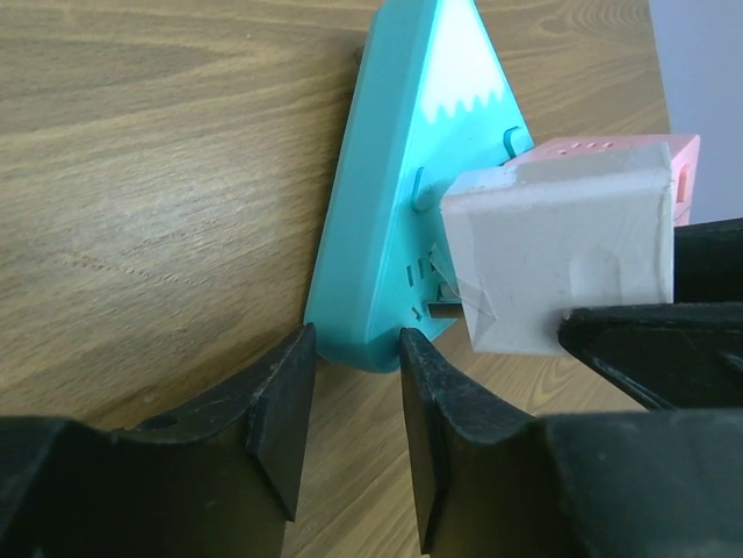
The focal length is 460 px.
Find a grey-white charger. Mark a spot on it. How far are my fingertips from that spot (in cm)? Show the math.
Where the fingertips would meet: at (357, 335), depth ≈ 14.9 cm
Grey-white charger: at (569, 249), depth ≈ 11.2 cm
Ahead = object depth - fingertip depth = 11.2 - 14.9 = -3.7 cm
Right of the fingertips ≈ 5.4 cm
Down from the fingertips ≈ -2.5 cm
Distance = sqrt(ahead^2 + right^2 + down^2) = sqrt((-3.7)^2 + 5.4^2 + (-2.5)^2) = 7.0 cm
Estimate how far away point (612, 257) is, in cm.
10.8
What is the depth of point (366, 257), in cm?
14.5
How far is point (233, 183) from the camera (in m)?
0.147
